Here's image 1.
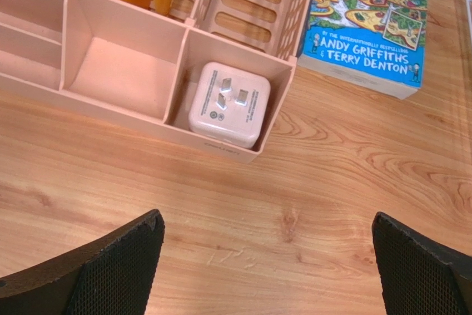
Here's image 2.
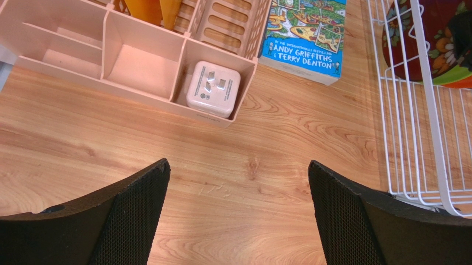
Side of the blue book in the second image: right.
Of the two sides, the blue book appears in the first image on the right.
